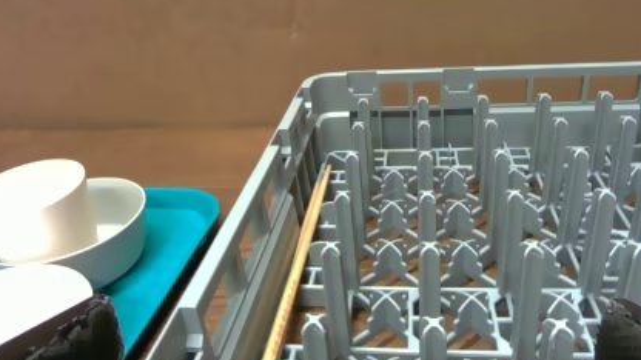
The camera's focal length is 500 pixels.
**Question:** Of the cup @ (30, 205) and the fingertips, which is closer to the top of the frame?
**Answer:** The cup @ (30, 205) is nearer the top of the frame than the fingertips.

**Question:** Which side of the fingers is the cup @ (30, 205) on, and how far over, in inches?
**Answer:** I'd say 8.8 inches left.

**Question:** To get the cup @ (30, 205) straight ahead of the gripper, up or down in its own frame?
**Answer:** Go down.

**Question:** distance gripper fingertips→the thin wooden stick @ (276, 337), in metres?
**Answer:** About 0.210 metres.

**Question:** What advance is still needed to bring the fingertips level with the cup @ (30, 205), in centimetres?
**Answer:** 21.4 centimetres or so.

